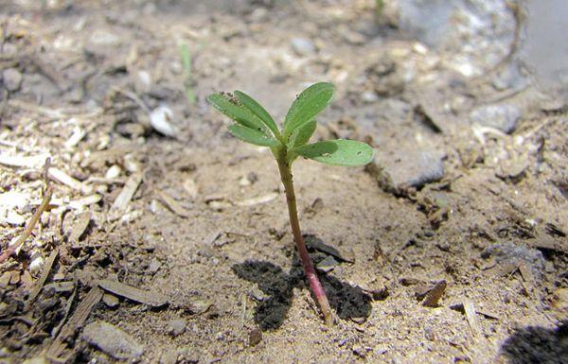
Work out how long the young green plant is. No need to be exact. Tell me briefly. I'd put the young green plant at 5cm.
Which is physically bigger? the plant stem or the green leaf near column 337, row 152
Tell me briefly. Larger one: the plant stem.
How far from the camera would you say the plant stem is? No need to be exact. Tell me briefly. The depth is 15cm.
Depth comparison between the young green plant and the small stone near column 406, row 168: which is farther? Tell me briefly. That would be the small stone.
